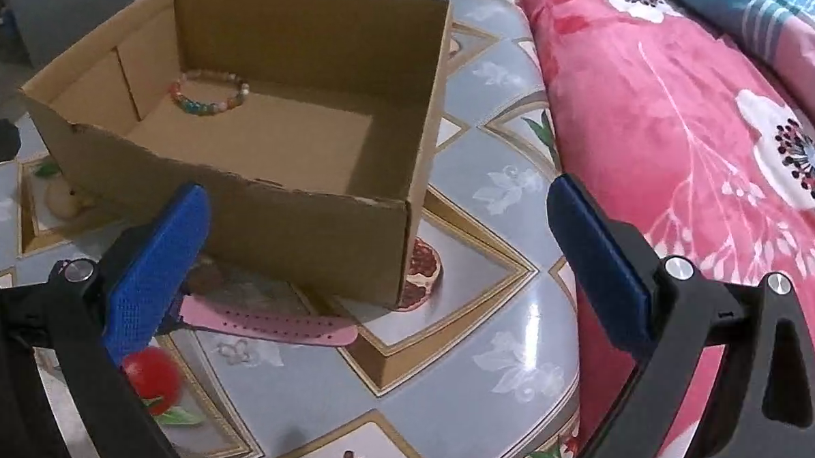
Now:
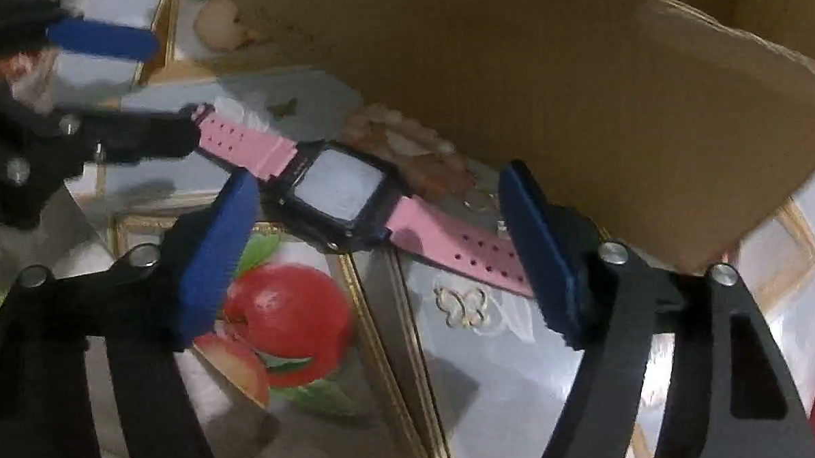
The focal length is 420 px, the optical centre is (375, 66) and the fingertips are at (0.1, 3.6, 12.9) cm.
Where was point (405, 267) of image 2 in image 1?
[199, 335]
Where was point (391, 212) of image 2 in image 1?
[180, 307]
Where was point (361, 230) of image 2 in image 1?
[166, 319]
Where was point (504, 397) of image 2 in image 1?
[275, 401]
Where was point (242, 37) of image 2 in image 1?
[78, 206]
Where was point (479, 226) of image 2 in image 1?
[235, 304]
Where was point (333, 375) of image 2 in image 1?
[177, 403]
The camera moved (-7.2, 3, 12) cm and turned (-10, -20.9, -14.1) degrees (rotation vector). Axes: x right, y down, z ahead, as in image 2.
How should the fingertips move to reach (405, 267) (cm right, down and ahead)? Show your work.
Match in image 1: (199, 335)
Lens distortion: too large to triangulate
Estimated depth: about 15.4 cm
Right of the camera: about 1.2 cm
Down from the camera: about 8.0 cm
From the fingertips = (right, down, depth) - fingertips = (1.2, 8.0, 15.4) - (0.1, 3.6, 12.9) = (1.1, 4.4, 2.5) cm
Between the fingers? no
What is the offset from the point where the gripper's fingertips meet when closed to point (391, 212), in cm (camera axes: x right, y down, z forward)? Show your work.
Match in image 1: (180, 307)
Lens distortion: too large to triangulate
Estimated depth: about 16.2 cm
Right of the camera: about 0.7 cm
Down from the camera: about 5.9 cm
From the fingertips = (right, down, depth) - fingertips = (0.7, 5.9, 16.2) - (0.1, 3.6, 12.9) = (0.6, 2.3, 3.3) cm
Between the fingers? no
